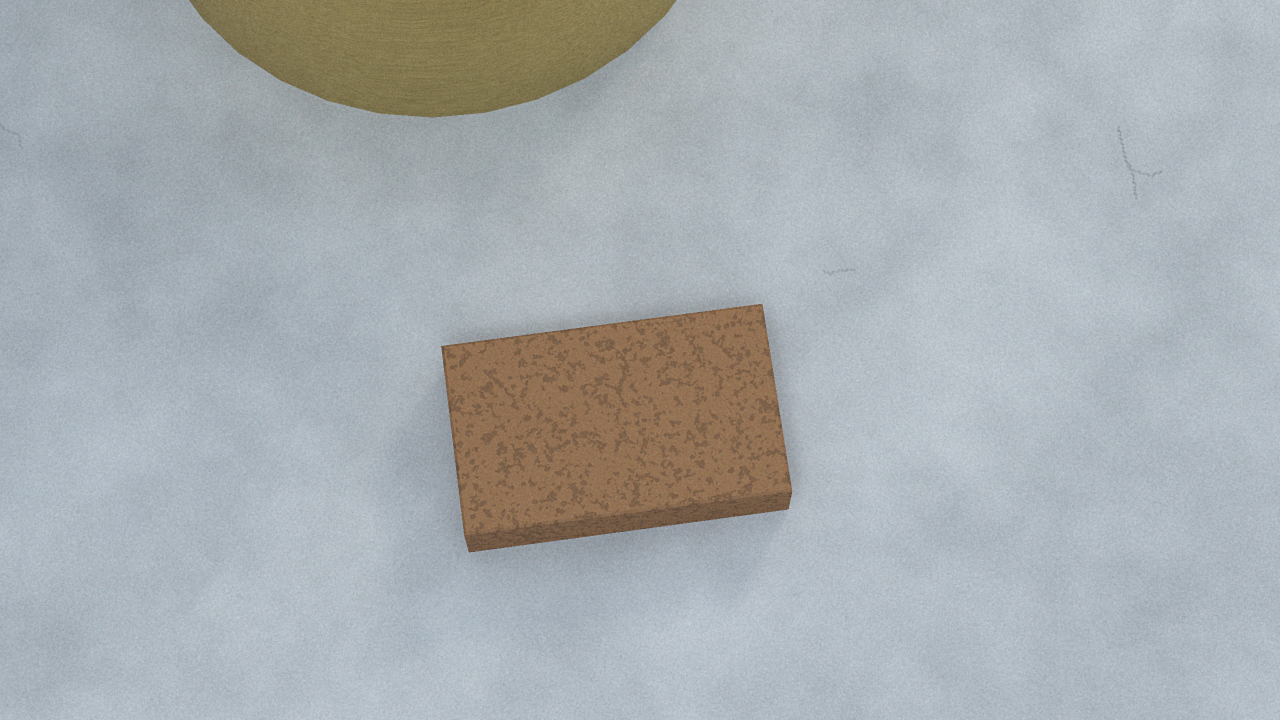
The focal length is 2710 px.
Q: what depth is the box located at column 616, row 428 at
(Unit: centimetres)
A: 80.7 cm
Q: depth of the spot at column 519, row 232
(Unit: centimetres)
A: 85.1 cm
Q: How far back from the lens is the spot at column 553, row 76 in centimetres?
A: 85.2 cm
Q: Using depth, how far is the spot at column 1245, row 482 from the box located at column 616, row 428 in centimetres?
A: 19.3 cm
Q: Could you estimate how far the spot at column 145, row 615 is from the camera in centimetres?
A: 81.5 cm
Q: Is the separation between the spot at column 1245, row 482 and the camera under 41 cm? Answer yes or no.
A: no
